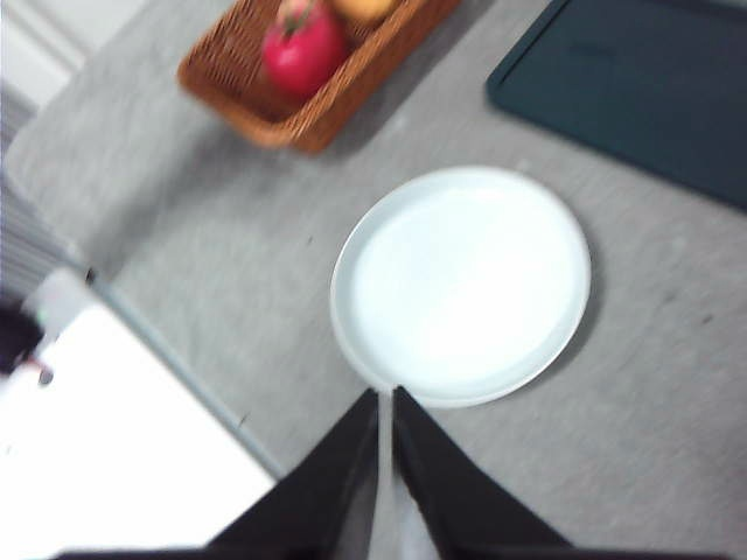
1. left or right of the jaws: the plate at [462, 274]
right
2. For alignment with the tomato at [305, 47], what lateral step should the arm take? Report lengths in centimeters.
left: 6.7cm
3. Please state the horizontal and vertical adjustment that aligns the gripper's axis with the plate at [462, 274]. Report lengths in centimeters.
right: 5.9cm and down: 6.6cm
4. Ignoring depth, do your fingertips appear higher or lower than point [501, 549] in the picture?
higher
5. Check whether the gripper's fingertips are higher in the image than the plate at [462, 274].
no
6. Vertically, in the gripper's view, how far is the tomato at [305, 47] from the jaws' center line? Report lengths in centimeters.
up: 9.3cm
